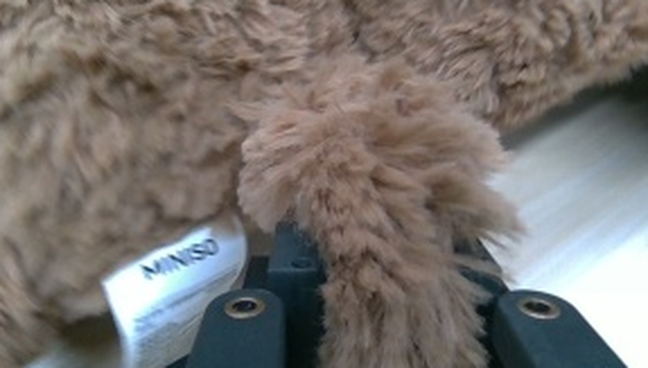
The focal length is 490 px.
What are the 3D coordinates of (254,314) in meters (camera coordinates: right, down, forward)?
(-0.010, 0.019, 0.070)

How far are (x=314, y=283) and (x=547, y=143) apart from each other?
0.609ft

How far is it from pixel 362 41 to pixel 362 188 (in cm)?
8.1

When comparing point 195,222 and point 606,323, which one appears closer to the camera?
point 195,222

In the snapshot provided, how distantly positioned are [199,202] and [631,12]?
13.6 centimetres

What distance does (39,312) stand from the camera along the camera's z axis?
111mm

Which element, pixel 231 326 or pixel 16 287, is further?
pixel 16 287

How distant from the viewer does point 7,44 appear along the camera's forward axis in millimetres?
108

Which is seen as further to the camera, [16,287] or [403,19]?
[403,19]

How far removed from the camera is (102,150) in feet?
0.378

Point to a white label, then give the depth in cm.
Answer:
[172, 294], 11.3 cm

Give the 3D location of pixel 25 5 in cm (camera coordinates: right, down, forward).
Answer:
(-6.5, -3.9, 10.9)

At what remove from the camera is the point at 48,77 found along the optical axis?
0.362 feet

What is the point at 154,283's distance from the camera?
0.111 metres

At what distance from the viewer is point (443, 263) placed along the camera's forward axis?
0.268 feet

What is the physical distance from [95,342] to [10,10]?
0.351ft

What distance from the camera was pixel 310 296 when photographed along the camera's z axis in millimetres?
78

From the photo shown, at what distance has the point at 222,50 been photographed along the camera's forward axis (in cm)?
13.4
